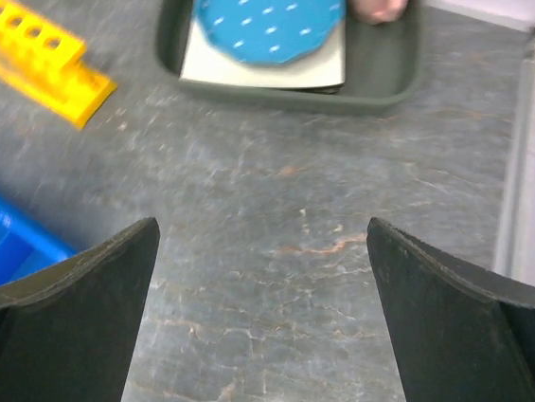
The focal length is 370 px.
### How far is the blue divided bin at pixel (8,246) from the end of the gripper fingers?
About 38.6 cm straight-line.

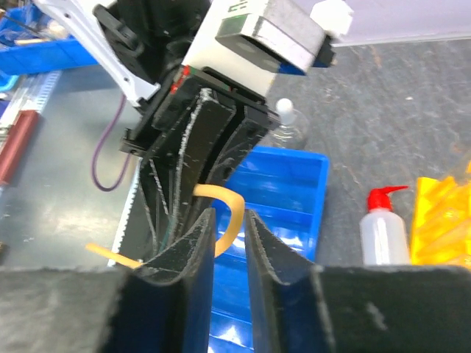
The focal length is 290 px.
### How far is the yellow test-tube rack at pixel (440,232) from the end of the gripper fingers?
About 36.1 cm straight-line.

